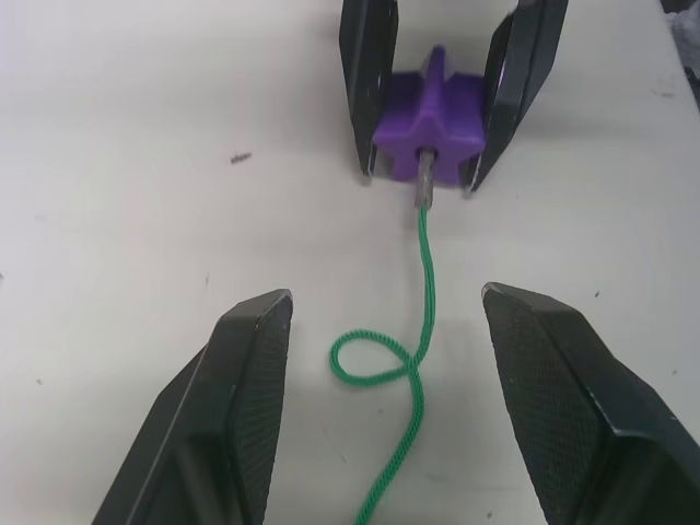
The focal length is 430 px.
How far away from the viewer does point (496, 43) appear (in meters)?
0.120

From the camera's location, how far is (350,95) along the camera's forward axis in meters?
0.125

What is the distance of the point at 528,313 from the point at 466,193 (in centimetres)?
6.9

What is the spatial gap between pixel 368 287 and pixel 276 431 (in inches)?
2.09

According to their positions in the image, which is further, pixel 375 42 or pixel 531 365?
pixel 375 42

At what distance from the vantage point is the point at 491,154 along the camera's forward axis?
0.124 metres

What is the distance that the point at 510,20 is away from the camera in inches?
4.41

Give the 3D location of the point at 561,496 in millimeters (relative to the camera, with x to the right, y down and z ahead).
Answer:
(32, 36, 65)

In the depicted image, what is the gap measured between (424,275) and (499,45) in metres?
0.067

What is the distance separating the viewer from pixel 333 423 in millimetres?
106

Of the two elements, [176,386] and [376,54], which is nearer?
[176,386]

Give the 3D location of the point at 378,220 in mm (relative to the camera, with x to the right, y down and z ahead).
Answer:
(9, -13, 133)

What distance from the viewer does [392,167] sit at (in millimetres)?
141

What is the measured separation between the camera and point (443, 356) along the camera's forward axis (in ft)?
0.370

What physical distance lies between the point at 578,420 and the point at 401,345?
5.6 cm

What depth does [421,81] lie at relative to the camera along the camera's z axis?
0.414 ft

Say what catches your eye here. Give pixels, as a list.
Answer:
- lace [430,310]

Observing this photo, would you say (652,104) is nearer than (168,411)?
No
